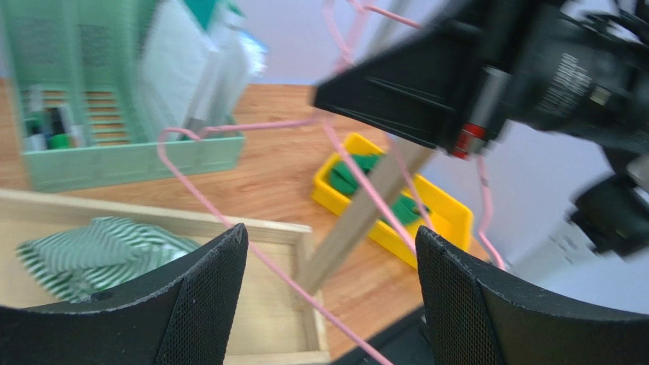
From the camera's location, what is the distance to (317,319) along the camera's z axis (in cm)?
52.5

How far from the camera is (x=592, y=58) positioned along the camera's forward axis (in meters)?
0.17

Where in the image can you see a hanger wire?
[286,278]

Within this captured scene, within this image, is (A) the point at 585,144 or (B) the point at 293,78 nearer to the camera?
(A) the point at 585,144

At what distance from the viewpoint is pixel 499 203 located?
0.88 meters

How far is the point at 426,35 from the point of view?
0.18 metres

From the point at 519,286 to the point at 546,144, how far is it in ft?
2.77

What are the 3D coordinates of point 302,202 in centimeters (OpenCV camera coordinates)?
(-4.7, 4.4, 74.1)

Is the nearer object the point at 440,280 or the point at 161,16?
the point at 440,280

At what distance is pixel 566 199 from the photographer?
76.9 cm

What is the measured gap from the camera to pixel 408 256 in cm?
72.9

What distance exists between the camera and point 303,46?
38.31 inches

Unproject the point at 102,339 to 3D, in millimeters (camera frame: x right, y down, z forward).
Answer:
(-36, 26, 56)

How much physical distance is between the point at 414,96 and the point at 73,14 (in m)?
0.67

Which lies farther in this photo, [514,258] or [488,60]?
[514,258]

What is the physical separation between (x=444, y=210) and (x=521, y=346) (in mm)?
869

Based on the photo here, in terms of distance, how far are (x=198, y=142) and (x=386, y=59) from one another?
0.50 metres

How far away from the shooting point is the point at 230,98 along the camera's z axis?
67.8 centimetres
